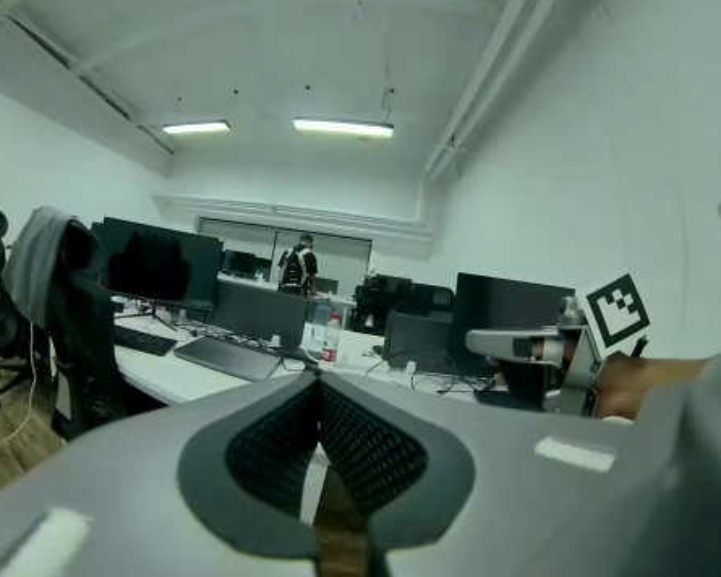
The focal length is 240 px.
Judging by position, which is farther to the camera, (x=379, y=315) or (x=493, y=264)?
(x=379, y=315)

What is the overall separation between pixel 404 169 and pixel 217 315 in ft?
12.50

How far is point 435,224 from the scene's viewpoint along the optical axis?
12.672 ft

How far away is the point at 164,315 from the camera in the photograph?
3.407 feet

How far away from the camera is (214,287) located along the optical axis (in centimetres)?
101.8

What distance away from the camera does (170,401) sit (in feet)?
1.67

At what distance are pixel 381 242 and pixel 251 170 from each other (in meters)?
2.73

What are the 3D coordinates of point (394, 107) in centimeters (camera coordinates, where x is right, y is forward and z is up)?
(54.0, 272.2, 234.9)

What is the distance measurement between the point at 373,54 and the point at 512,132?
163.1 cm

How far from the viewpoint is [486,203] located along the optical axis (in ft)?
8.10

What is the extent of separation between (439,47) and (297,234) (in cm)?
352.9

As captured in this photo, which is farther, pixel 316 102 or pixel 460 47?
pixel 316 102

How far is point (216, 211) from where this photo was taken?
3977mm

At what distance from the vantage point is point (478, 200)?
2641 millimetres

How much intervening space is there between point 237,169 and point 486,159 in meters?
4.11

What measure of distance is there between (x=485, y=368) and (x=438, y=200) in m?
3.36

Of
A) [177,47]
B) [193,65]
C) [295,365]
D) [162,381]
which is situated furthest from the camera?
[193,65]

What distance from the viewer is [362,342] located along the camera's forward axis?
1.47 metres

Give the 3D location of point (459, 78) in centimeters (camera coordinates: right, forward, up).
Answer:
(121.5, 209.4, 225.2)

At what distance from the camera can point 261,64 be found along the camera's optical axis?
6.499 ft

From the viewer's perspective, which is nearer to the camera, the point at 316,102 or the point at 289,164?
the point at 316,102

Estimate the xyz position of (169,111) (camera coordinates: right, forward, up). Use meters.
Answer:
(-3.130, 2.618, 2.947)

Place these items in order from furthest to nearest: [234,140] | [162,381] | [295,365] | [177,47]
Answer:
[234,140] > [177,47] > [295,365] > [162,381]
